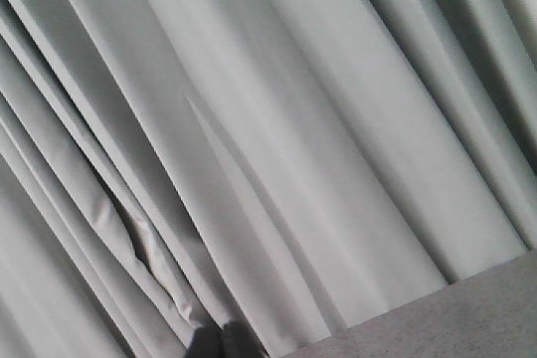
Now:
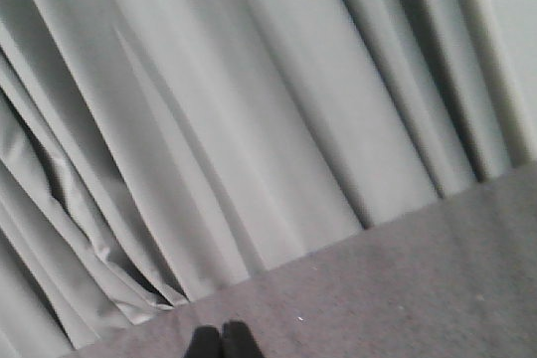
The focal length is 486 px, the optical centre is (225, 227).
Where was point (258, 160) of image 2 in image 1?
[334, 217]
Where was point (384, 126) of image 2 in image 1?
[465, 180]
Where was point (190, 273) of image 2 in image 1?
[269, 330]
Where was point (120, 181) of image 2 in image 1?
[200, 242]
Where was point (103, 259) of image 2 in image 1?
[186, 317]
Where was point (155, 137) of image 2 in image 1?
[231, 199]
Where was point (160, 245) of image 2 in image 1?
[239, 302]
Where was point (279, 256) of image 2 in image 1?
[360, 310]
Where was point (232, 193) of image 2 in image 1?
[308, 249]
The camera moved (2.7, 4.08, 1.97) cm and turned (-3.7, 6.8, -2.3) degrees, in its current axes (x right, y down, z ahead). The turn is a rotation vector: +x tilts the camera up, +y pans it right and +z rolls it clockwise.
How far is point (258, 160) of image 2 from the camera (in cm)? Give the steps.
Match in image 1: (334, 217)
Lens distortion: small
Corrected for the turn = (334, 217) rotated by (3.7, -6.8, 2.3) degrees = (276, 189)
Disparity in y = 189 - 160 = 29 px
Pixels from centre = 189 - 227 = -38 px
Depth = (focal length · move down - pixels from centre · move ahead) / disparity = (486 · 4.08 - (-38) · 1.97) / 29 = (1982.88 - (-74.86)) / 29 = 2057.74 / 29 = 71.0 cm
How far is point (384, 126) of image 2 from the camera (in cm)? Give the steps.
Match in image 1: (465, 180)
Lens distortion: small
Corrected for the turn = (465, 180) rotated by (3.7, -6.8, 2.3) degrees = (401, 159)
Disparity in y = 159 - 126 = 33 px
Pixels from centre = 159 - 227 = -68 px
Depth = (focal length · move down - pixels from centre · move ahead) / disparity = (486 · 4.08 - (-68) · 1.97) / 33 = (1982.88 - (-133.96)) / 33 = 2116.84 / 33 = 64.1 cm
